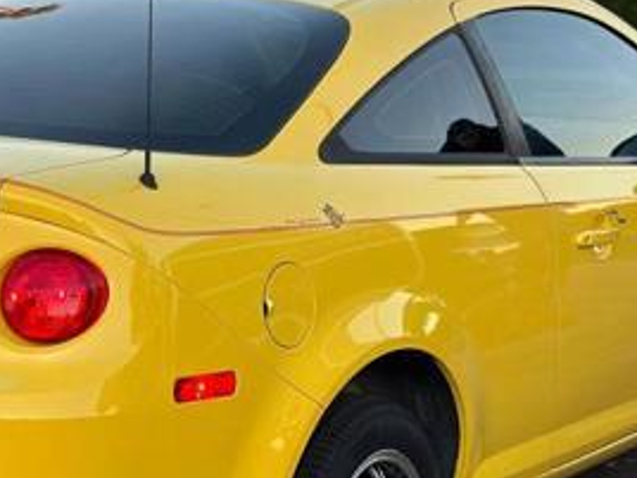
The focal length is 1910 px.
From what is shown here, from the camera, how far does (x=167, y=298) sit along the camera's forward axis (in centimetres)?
353

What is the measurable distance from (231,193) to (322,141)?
392mm

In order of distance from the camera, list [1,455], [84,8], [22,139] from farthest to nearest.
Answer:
1. [84,8]
2. [22,139]
3. [1,455]

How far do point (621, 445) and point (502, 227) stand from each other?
3.21ft

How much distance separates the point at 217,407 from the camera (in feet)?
11.9

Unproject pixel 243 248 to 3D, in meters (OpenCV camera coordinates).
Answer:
(-0.15, 0.02, 3.71)

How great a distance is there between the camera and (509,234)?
15.0ft

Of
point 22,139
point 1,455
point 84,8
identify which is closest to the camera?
point 1,455

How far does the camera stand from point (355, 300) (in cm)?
398

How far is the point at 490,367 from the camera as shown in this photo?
14.7 feet

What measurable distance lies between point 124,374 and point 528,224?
4.86 ft

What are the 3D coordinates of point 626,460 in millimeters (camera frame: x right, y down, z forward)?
(1002, 722, 6319)

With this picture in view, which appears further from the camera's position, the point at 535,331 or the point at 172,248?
the point at 535,331

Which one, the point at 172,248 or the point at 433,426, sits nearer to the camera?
the point at 172,248

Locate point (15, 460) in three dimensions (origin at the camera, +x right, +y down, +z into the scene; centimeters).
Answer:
(-54, 40, 339)

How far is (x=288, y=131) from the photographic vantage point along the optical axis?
160 inches

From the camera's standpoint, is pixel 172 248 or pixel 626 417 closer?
pixel 172 248

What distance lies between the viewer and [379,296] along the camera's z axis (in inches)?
159

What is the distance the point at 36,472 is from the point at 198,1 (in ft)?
5.56

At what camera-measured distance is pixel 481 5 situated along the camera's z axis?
193 inches

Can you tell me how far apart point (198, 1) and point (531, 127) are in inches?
35.6

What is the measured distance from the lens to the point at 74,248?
11.4 feet

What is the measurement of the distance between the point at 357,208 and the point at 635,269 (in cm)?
132
